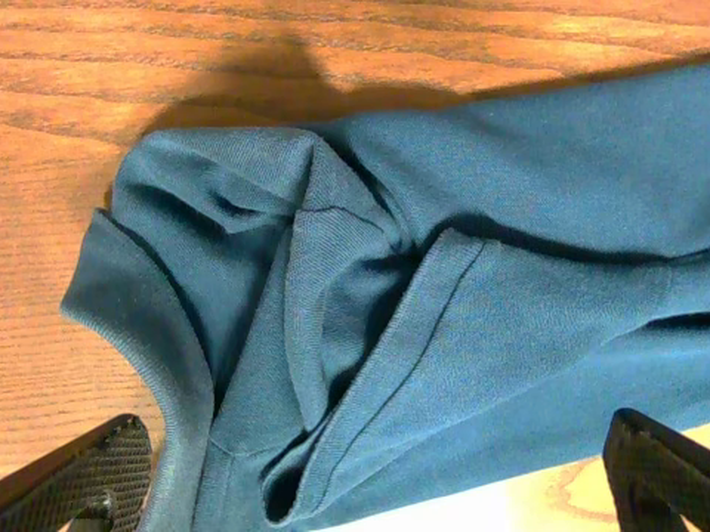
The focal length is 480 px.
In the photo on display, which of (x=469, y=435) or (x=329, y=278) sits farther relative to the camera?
(x=469, y=435)

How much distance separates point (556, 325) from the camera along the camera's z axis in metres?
0.230

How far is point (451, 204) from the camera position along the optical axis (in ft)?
0.749

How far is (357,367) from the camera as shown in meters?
0.234

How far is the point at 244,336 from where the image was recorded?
238mm

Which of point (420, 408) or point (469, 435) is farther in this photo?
point (469, 435)

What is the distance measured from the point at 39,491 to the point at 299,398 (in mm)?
169

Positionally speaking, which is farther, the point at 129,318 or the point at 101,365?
the point at 101,365

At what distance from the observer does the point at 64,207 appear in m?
0.224

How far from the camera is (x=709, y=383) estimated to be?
0.271 meters

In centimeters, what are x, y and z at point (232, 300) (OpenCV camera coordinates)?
(-5.9, 1.7, 23.3)

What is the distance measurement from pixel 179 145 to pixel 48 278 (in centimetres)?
9.5

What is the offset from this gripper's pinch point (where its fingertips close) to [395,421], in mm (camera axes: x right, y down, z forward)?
(18, 42, 139)

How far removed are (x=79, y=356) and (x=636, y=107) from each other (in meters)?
0.302

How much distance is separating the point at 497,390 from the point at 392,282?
0.074 m

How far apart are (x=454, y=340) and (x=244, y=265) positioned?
0.106 meters

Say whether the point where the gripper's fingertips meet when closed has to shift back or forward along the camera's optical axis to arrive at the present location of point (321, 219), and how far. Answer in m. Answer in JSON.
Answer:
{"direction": "forward", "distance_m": 0.116}

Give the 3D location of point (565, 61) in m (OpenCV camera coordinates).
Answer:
(0.101, -0.098, 0.227)

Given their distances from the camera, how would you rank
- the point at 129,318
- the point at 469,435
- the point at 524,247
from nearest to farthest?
1. the point at 129,318
2. the point at 524,247
3. the point at 469,435

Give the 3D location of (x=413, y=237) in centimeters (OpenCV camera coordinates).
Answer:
(2.8, -1.4, 23.0)

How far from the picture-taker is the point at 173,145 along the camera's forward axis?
0.670ft

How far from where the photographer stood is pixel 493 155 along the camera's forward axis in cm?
22.4

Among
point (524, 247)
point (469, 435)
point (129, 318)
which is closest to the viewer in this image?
point (129, 318)

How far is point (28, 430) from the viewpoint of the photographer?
9.76 inches

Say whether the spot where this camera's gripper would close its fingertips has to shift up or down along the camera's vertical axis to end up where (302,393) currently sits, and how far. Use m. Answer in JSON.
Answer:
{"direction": "down", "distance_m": 0.027}

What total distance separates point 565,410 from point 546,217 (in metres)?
0.114

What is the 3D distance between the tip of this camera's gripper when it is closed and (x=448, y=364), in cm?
14.1
